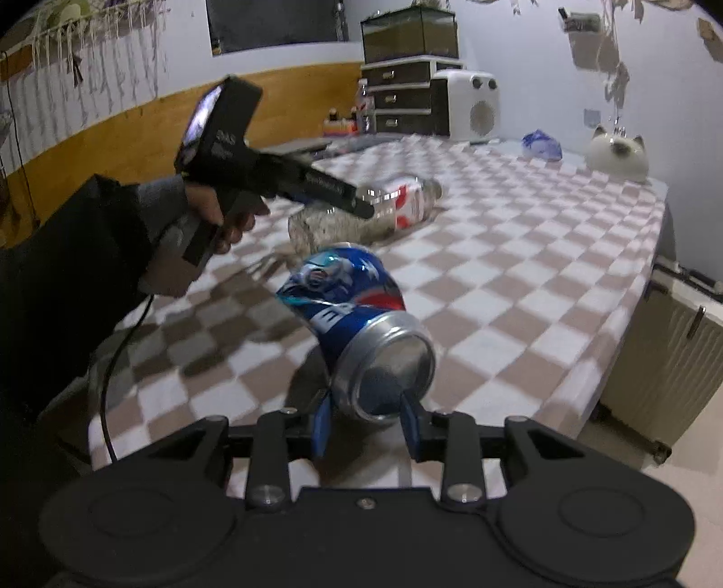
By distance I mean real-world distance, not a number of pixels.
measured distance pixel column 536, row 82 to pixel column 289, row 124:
95.3 centimetres.
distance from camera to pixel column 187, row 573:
3.3 centimetres.
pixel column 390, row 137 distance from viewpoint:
105.2 centimetres.
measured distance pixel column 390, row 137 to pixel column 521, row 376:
107.3 centimetres.
